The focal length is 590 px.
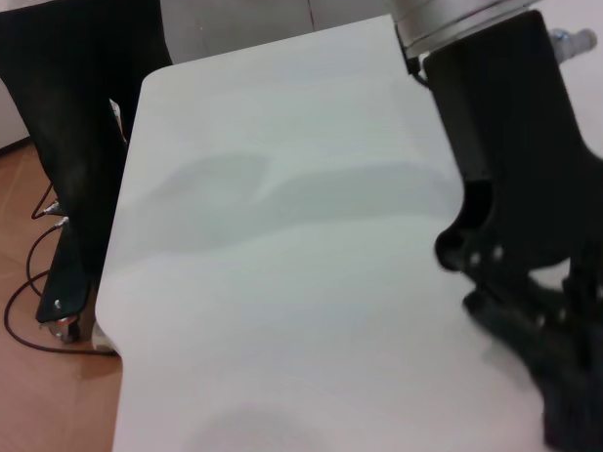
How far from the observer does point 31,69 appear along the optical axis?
1127 mm

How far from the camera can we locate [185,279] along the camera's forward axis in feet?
1.272

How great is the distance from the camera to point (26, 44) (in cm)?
110.0

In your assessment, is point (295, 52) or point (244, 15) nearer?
point (295, 52)

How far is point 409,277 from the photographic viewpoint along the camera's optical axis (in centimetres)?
34.7

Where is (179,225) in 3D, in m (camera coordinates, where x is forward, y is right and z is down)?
(0.435, -0.089, -0.001)

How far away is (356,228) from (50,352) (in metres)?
1.224

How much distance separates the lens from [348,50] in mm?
613

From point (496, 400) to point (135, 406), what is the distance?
18.3 cm

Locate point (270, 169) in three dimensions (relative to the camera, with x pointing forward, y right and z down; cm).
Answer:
(47.0, -2.5, -4.5)

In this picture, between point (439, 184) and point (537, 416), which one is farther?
point (439, 184)

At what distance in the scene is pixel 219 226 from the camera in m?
0.426

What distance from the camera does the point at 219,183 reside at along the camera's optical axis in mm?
469

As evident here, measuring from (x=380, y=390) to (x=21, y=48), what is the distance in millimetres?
1057

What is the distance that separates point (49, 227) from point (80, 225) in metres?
0.530

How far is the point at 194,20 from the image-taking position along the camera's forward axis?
172.4 cm

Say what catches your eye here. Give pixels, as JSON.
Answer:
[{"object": "rag", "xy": [578, 407]}]
